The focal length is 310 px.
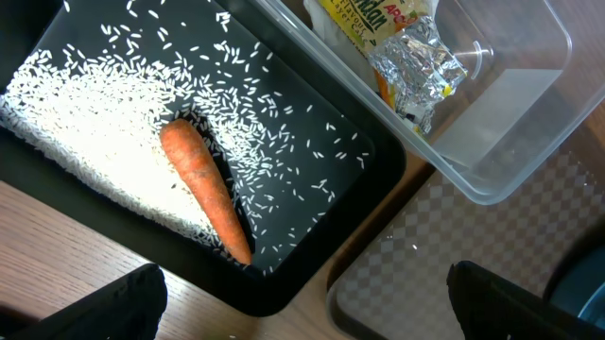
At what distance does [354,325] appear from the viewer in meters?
0.322

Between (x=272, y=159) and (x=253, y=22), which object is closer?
(x=253, y=22)

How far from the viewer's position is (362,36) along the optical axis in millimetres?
221

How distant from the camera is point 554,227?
327 millimetres

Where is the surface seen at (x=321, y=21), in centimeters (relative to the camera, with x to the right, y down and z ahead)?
(1.2, -10.6, 21.7)

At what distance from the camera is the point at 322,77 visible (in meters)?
0.240

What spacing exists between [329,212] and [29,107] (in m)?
0.243

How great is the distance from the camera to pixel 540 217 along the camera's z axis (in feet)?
1.050

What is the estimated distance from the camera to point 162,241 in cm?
25.2

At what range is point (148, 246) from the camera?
24.0 cm

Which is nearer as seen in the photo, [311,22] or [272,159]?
[311,22]

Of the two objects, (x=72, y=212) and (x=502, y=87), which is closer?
(x=72, y=212)

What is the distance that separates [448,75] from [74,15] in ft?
0.882

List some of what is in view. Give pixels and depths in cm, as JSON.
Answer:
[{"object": "carrot", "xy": [204, 197], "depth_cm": 23.6}]

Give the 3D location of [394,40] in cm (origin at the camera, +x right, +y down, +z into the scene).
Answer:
(6.5, -9.4, 22.0)

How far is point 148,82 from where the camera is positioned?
227 mm

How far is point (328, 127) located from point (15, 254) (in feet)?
0.917

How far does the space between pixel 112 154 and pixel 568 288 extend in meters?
0.466
